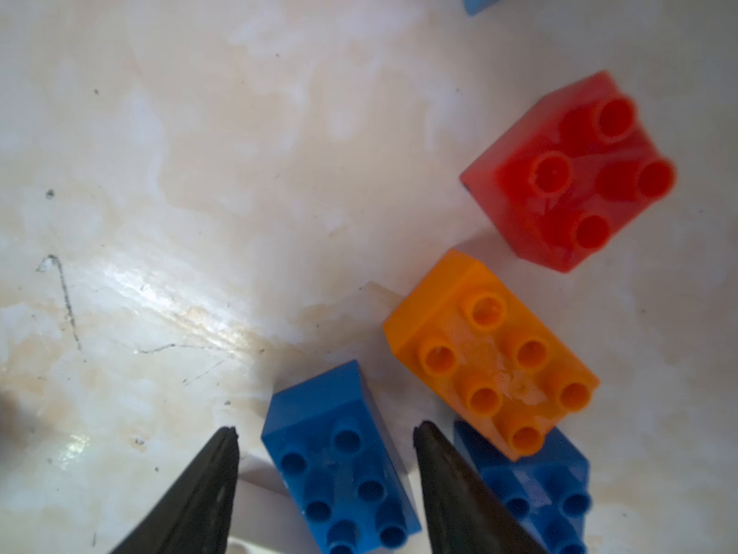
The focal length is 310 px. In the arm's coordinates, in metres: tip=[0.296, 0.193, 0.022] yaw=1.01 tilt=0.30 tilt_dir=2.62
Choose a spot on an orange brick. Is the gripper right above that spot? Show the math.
Orange brick: at (493, 355)
Going straight down, the gripper lands at: (329, 446)
Error right in the picture ≈ 0.043 m
Error up in the picture ≈ 0.032 m
Picture right, in the arm's axes = (cos(yaw), sin(yaw)) = (cos(1.01), sin(1.01)) = (0.532, 0.847)
Picture up, in the arm's axes = (-sin(yaw), cos(yaw)) = (-0.847, 0.532)
Move = error right × picture right + error up × picture up = 0.043 × (0.532, 0.847) + 0.032 × (-0.847, 0.532) = (-0.004, 0.053) m
Goal = tip + move = (0.296, 0.193) + (-0.004, 0.053) = (0.292, 0.246) m
Length of the move = √((-0.004)² + 0.053²) = 0.053 m
Lined up (within 0.02 m)? 0.053 ≥ 0.02, so no
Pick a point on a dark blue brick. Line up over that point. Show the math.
Dark blue brick: at (341, 459)
Going straight down, the gripper lands at: (329, 446)
Error right in the picture ≈ 0.003 m
Error up in the picture ≈ 0.003 m
Picture right, in the arm's axes = (cos(yaw), sin(yaw)) = (cos(1.01), sin(1.01)) = (0.532, 0.847)
Picture up, in the arm's axes = (-sin(yaw), cos(yaw)) = (-0.847, 0.532)
Move = error right × picture right + error up × picture up = 0.003 × (0.532, 0.847) + 0.003 × (-0.847, 0.532) = (-0.001, 0.004) m
Goal = tip + move = (0.296, 0.193) + (-0.001, 0.004) = (0.295, 0.197) m
Length of the move = √((-0.001)² + 0.004²) = 0.004 m
Already lined up (within 0.02 m)? 0.004 < 0.02, so yes
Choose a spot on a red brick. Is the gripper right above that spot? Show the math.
Red brick: at (564, 177)
Going straight down, the gripper lands at: (329, 446)
Error right in the picture ≈ 0.052 m
Error up in the picture ≈ 0.073 m
Picture right, in the arm's axes = (cos(yaw), sin(yaw)) = (cos(1.01), sin(1.01)) = (0.532, 0.847)
Picture up, in the arm's axes = (-sin(yaw), cos(yaw)) = (-0.847, 0.532)
Move = error right × picture right + error up × picture up = 0.052 × (0.532, 0.847) + 0.073 × (-0.847, 0.532) = (-0.034, 0.083) m
Goal = tip + move = (0.296, 0.193) + (-0.034, 0.083) = (0.262, 0.276) m
Length of the move = √((-0.034)² + 0.083²) = 0.090 m
Lined up (within 0.02 m)? 0.090 ≥ 0.02, so no
